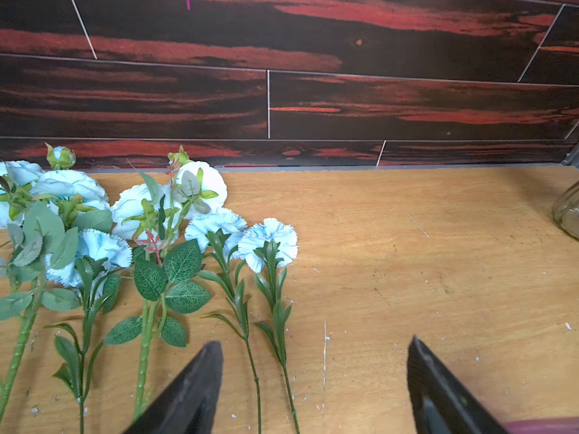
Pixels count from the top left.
Prompt: I need to center on the pale blue flowers at pixel (106, 245). Shift left or right? Answer in a sentence.
Response: For alignment with the pale blue flowers at pixel (106, 245), the direction of travel is left.

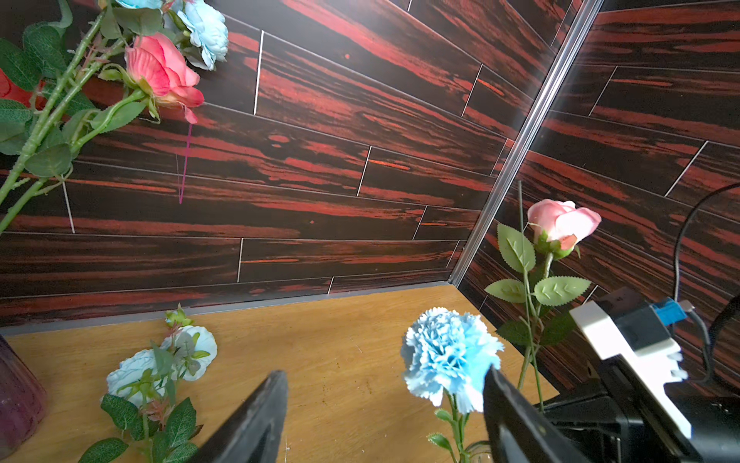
Prompt: I need to center on the ruffled pale blue fabric carnation at pixel (449, 356). Shift left or right? Answer in a sentence.
Response: For alignment with the ruffled pale blue fabric carnation at pixel (449, 356), the direction of travel is right.

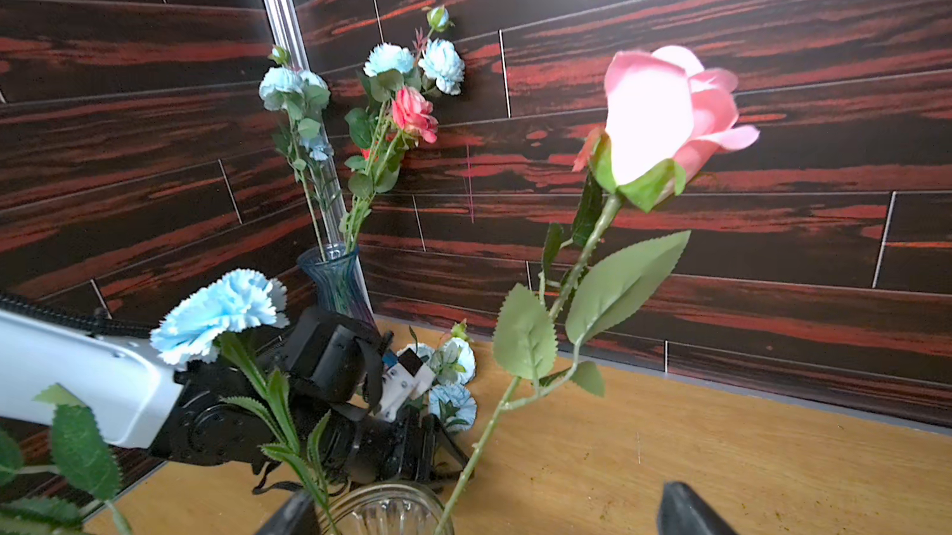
Prompt: I need to center on the bloom at pixel (220, 306). Shift left or right? Answer in a sentence.
Response: For alignment with the bloom at pixel (220, 306), the direction of travel is left.

